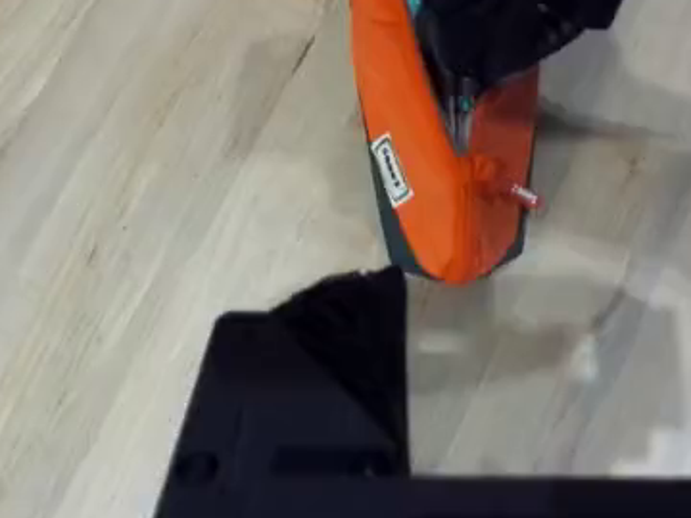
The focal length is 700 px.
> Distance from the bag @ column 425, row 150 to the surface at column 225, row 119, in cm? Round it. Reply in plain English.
The distance from the surface at column 225, row 119 to the bag @ column 425, row 150 is 16 centimetres.
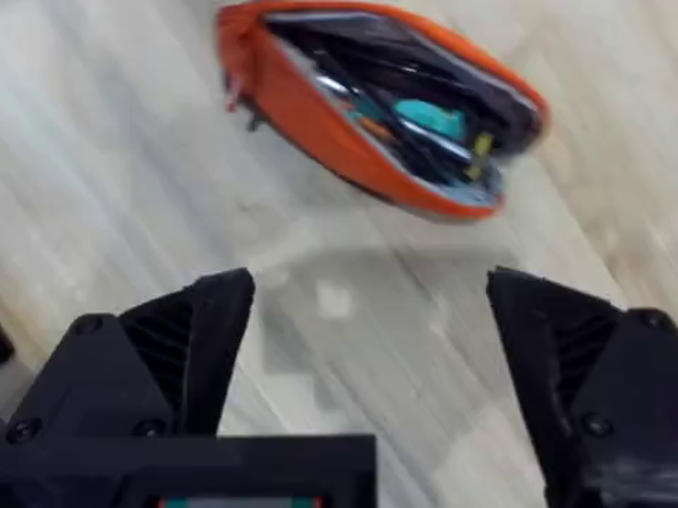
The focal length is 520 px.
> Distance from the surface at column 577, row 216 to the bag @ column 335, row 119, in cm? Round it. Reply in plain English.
The distance from the bag @ column 335, row 119 to the surface at column 577, row 216 is 22 centimetres.
